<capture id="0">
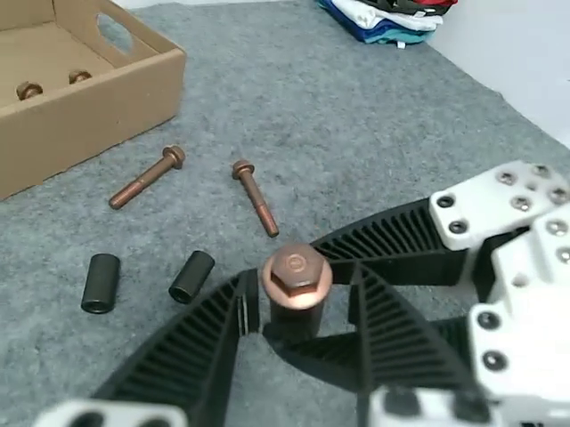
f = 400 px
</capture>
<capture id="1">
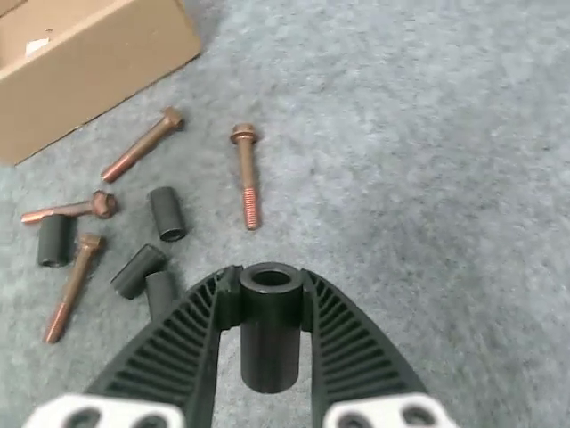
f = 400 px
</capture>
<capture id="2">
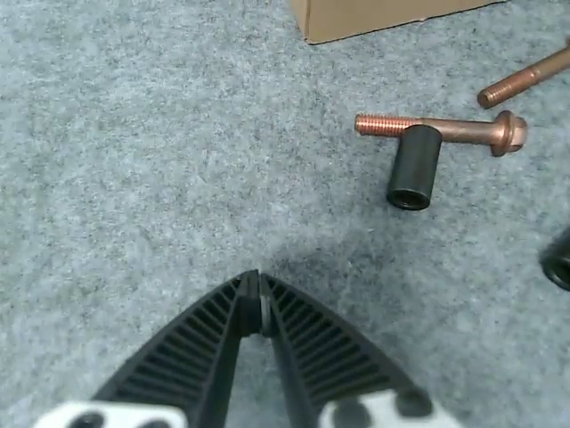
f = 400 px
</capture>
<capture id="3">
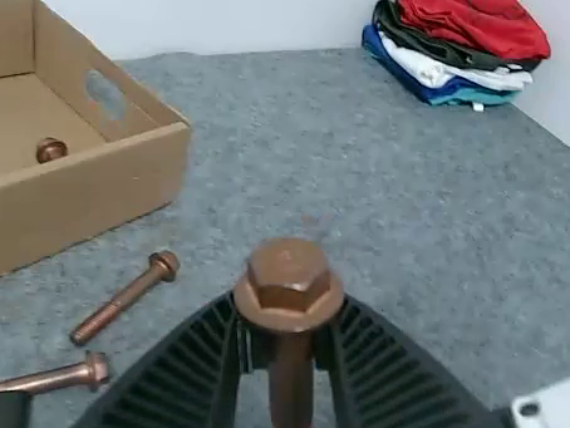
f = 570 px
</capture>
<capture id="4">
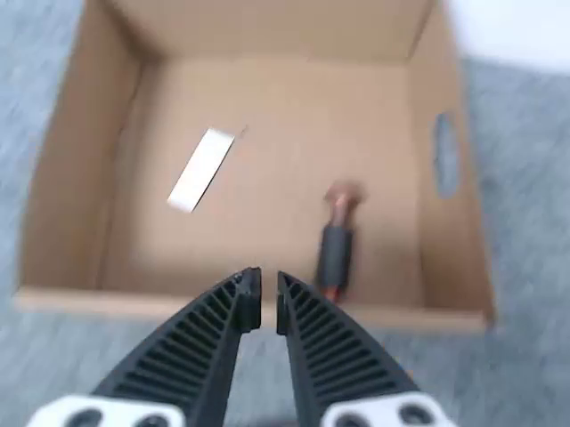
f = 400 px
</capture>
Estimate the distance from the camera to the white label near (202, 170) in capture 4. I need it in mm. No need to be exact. 243
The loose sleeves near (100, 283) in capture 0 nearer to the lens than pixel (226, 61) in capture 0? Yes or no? Yes
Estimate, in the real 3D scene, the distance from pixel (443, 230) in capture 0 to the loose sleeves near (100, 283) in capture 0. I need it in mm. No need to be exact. 168
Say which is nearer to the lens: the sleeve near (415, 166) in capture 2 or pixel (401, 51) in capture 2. sleeve near (415, 166) in capture 2
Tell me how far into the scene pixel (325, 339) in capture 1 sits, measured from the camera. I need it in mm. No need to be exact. 98
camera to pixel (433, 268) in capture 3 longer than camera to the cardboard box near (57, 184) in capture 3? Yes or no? Yes
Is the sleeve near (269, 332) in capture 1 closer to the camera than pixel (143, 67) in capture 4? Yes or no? Yes
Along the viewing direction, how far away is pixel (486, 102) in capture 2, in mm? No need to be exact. 169
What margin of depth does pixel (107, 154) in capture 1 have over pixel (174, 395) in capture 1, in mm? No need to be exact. 222
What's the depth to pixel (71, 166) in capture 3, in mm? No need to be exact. 278
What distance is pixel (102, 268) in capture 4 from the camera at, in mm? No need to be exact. 230
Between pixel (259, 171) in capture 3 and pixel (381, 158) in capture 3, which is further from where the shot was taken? pixel (381, 158) in capture 3
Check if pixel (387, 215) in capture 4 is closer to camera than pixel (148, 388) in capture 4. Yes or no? No
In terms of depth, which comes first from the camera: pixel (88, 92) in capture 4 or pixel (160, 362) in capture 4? pixel (160, 362) in capture 4
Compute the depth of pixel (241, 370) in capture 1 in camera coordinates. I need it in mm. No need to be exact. 136
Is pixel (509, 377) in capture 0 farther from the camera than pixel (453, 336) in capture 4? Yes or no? No
